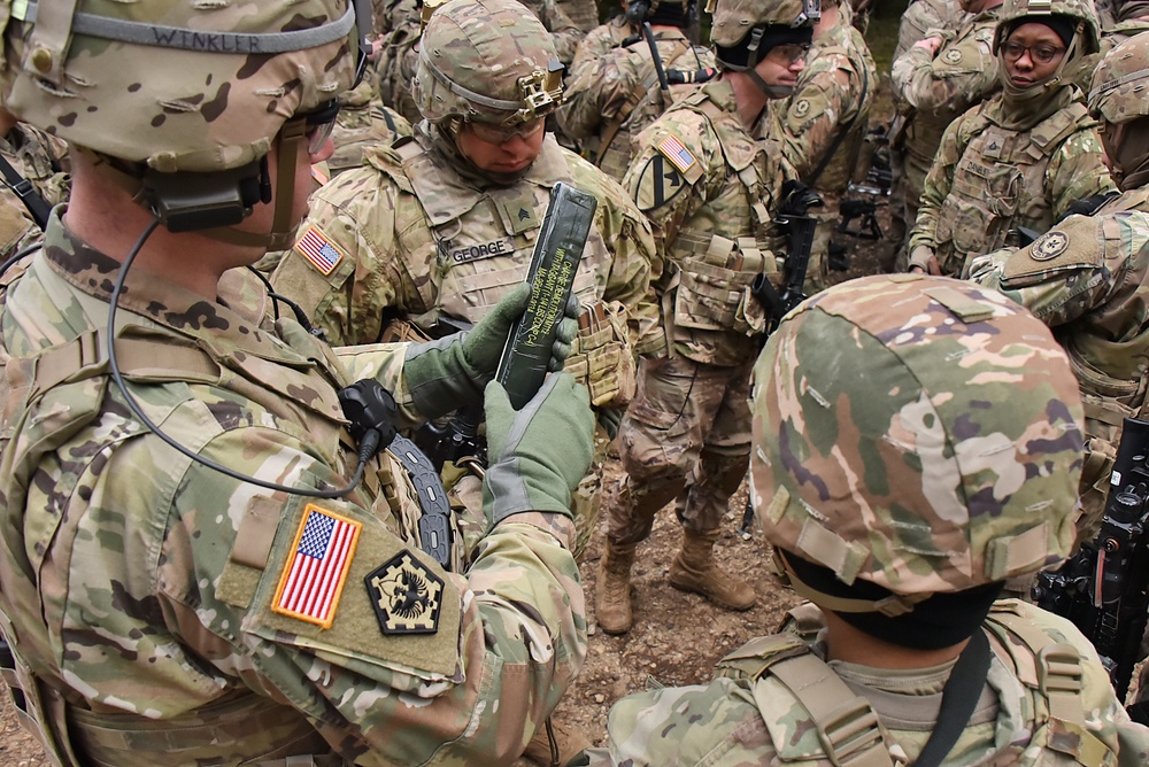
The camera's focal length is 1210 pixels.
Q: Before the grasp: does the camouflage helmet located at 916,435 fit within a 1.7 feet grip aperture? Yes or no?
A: Yes
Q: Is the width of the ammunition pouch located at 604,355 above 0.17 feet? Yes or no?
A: Yes
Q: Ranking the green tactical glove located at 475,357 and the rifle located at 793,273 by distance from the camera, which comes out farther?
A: rifle
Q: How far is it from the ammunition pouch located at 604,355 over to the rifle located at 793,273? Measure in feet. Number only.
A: 2.0
